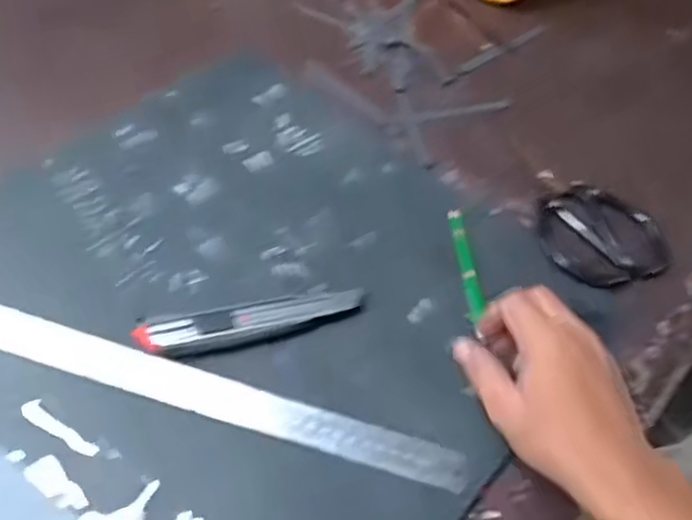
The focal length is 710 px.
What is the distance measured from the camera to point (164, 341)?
50.9 cm

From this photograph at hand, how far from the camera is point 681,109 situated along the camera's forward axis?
771 mm

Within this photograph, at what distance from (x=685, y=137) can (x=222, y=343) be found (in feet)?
1.748

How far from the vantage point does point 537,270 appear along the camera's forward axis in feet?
1.984

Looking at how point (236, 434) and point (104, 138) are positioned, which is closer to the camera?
point (236, 434)

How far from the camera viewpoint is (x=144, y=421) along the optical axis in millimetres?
486

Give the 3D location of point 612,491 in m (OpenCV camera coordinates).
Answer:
(0.148, 0.129, 0.401)

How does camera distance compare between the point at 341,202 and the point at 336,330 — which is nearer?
the point at 336,330

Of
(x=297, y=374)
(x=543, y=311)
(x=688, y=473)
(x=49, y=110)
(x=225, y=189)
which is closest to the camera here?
(x=543, y=311)

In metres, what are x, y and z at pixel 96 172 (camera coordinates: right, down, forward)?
(-0.220, -0.077, 0.620)

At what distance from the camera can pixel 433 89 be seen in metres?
0.746

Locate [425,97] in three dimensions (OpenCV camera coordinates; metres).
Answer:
(0.082, -0.168, 0.743)

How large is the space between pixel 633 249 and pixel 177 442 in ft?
1.355

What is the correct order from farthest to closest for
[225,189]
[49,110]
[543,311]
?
1. [49,110]
2. [225,189]
3. [543,311]

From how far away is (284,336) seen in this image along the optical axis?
1.787ft

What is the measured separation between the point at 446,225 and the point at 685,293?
205 millimetres

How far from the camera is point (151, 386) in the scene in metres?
0.505

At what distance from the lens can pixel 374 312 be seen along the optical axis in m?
0.564

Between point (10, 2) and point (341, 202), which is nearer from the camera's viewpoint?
point (341, 202)

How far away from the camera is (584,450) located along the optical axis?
0.410 metres

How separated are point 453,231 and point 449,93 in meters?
0.191

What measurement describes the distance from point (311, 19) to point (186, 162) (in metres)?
0.276

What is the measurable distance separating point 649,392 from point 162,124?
479mm
